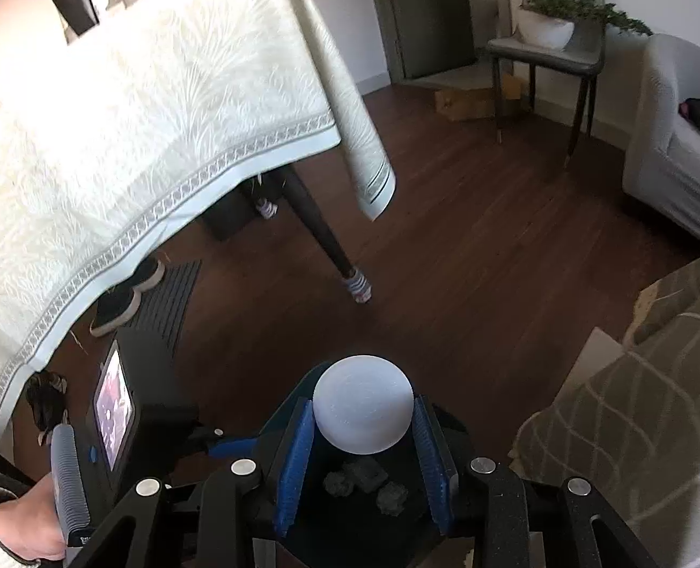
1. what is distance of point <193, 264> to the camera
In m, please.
Depth: 1.077 meters.
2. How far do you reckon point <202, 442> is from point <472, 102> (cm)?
The distance is about 161.3 centimeters.
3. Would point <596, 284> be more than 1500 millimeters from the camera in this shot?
no
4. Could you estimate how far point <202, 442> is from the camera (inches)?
Close to 8.2 inches.
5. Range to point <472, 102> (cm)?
Point <472, 102> sits about 129.9 centimeters away.
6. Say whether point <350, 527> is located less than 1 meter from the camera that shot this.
yes
